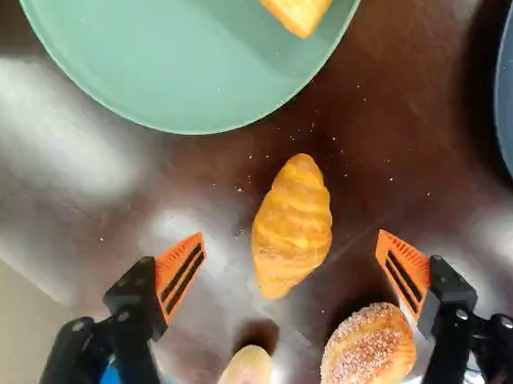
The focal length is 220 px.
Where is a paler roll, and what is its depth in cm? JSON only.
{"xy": [243, 378], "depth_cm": 24.2}
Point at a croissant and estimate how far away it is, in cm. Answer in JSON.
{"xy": [293, 226], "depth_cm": 16.8}
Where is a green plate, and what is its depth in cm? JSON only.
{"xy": [172, 74], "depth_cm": 16.7}
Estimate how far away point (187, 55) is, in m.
0.163
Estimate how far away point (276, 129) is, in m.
0.183
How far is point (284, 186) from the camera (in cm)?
17.0
